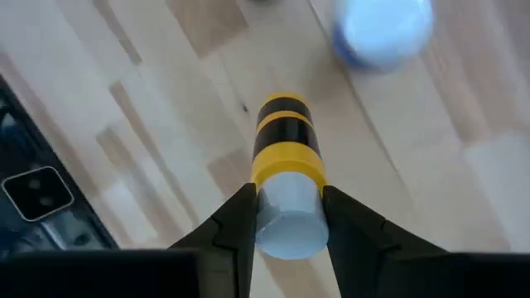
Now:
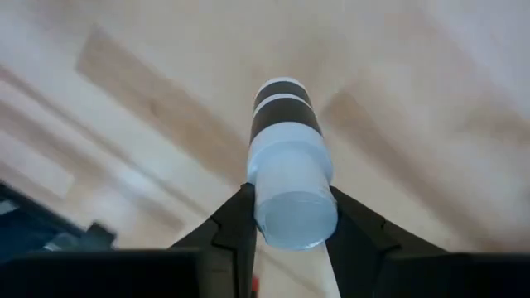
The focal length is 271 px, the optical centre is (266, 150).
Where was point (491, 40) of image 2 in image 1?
out of view
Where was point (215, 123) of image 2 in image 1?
hidden
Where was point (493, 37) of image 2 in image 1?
out of view
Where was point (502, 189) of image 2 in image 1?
out of view
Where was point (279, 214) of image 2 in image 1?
moved
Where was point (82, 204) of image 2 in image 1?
hidden
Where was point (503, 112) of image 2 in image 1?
out of view
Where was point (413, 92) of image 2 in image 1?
out of view
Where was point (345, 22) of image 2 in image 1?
[433, 235]
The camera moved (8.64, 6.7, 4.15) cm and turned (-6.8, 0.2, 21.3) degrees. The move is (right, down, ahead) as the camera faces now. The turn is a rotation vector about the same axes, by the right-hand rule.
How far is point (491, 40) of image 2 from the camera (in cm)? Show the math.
Same point in image 1: out of view, so can't triangulate
Depth ≈ 15.8 cm
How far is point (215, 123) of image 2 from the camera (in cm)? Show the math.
Same point in image 1: hidden, so can't triangulate
Depth ≈ 19.9 cm
